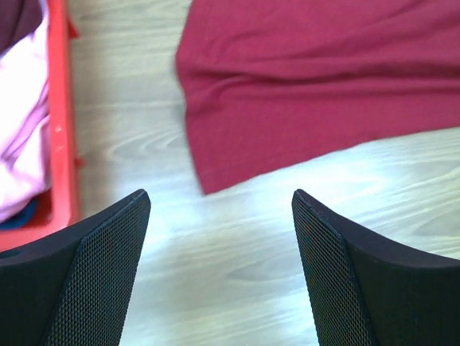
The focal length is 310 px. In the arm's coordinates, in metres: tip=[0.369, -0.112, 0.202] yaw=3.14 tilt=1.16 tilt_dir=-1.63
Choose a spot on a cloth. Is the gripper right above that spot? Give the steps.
Cloth: at (306, 60)
Going straight down, the gripper lands at: (202, 224)
Error right in the picture ≈ 0.119 m
Error up in the picture ≈ 0.193 m
Picture right, in the arm's axes = (cos(yaw), sin(yaw)) = (cos(3.14), sin(3.14)) = (-1.000, 0.002)
Picture up, in the arm's axes = (-sin(yaw), cos(yaw)) = (-0.002, -1.000)
Move = error right × picture right + error up × picture up = 0.119 × (-1.000, 0.002) + 0.193 × (-0.002, -1.000) = (-0.119, -0.193) m
Target = tip + move = (0.369, -0.112) + (-0.119, -0.193) = (0.250, -0.305) m
Length of the move = √((-0.119)² + (-0.193)²) = 0.227 m
Lined up (within 0.02 m)? 0.227 ≥ 0.02, so no
